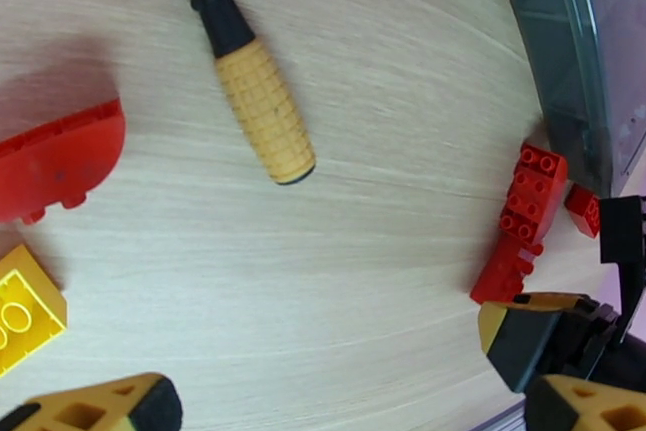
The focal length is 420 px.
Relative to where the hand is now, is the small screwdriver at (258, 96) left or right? Left, I think.
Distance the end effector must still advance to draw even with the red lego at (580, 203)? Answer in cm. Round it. About 23 centimeters along the axis.
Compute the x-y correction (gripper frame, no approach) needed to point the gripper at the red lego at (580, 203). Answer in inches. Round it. It's 8 inches to the right and 3 inches down in the gripper's frame.
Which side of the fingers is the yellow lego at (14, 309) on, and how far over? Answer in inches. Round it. 5 inches to the left.
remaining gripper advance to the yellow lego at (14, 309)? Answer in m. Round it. Around 0.02 meters to go.
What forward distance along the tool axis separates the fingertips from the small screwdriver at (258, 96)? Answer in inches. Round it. 3 inches forward.
